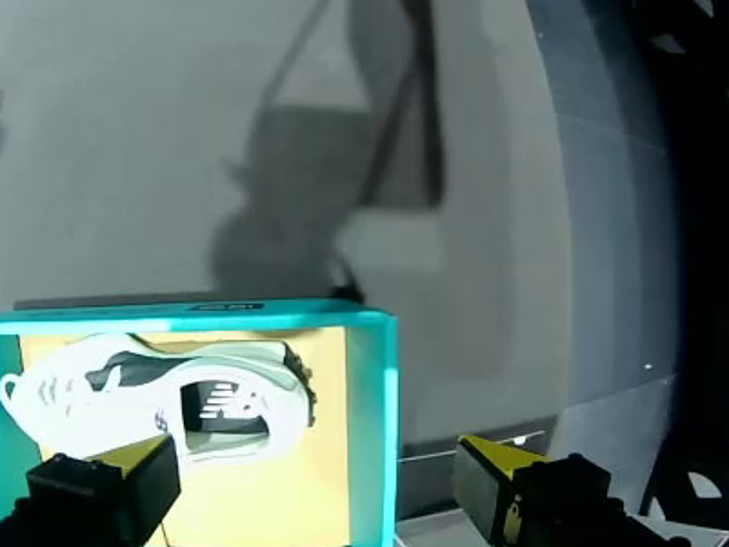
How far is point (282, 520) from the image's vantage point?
0.34 m

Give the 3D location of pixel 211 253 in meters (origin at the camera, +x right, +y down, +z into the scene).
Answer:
(-0.142, -0.020, 0.340)

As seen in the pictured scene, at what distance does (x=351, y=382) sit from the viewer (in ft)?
1.10

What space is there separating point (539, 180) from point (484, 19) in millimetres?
231

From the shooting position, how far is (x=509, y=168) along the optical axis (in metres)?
0.41

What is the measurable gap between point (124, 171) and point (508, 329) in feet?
1.44

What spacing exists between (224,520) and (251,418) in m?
0.15

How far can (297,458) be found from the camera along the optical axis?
0.35m

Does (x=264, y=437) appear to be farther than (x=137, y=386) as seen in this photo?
Yes

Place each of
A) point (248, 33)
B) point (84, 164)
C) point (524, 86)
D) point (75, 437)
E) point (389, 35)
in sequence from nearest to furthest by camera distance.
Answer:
point (75, 437)
point (84, 164)
point (248, 33)
point (389, 35)
point (524, 86)

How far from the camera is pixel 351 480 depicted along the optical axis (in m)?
0.34

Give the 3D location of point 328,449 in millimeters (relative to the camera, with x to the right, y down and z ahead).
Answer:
(-35, 176, 357)

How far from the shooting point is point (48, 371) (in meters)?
0.24

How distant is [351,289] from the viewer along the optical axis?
14.56 inches

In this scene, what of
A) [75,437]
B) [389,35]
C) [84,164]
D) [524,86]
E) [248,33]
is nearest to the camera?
[75,437]

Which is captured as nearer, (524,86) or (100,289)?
(100,289)

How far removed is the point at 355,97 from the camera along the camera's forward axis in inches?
14.68

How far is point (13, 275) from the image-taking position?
287 mm

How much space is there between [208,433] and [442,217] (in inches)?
12.04

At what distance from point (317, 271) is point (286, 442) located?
0.17 m

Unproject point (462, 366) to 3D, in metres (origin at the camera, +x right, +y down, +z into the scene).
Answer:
(0.106, 0.098, 0.396)

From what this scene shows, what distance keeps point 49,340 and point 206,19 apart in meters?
0.39
